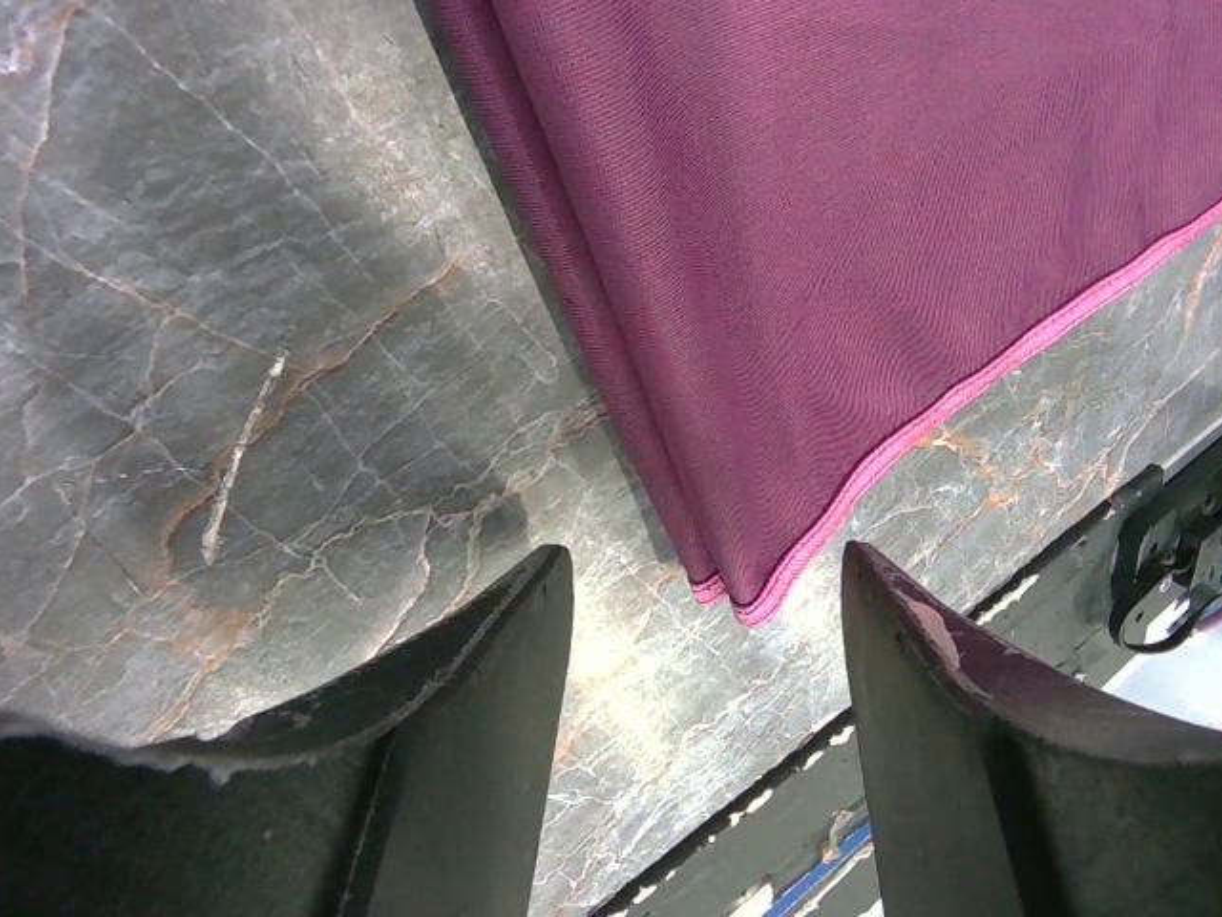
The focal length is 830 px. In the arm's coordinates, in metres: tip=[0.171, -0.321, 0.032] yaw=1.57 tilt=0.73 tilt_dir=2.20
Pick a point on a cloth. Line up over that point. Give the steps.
Cloth: at (844, 190)
Going straight down, the gripper lands at: (633, 510)
Gap right in the image ≈ 0.050 m
Gap up in the image ≈ 0.057 m
Image right, in the arm's axes = (cos(yaw), sin(yaw)) = (cos(1.57), sin(1.57)) = (0.001, 1.000)
Image up, in the arm's axes = (-sin(yaw), cos(yaw)) = (-1.000, 0.001)
Move = gap right * image right + gap up * image up = 0.050 * (0.001, 1.000) + 0.057 * (-1.000, 0.001) = (-0.057, 0.050) m
Target = tip + move = (0.171, -0.321) + (-0.057, 0.050) = (0.114, -0.271) m
Distance to move = sqrt((-0.057)^2 + 0.050^2) = 0.076 m
Lined up to begin with (within 0.02 m)? 0.076 >= 0.02, so no
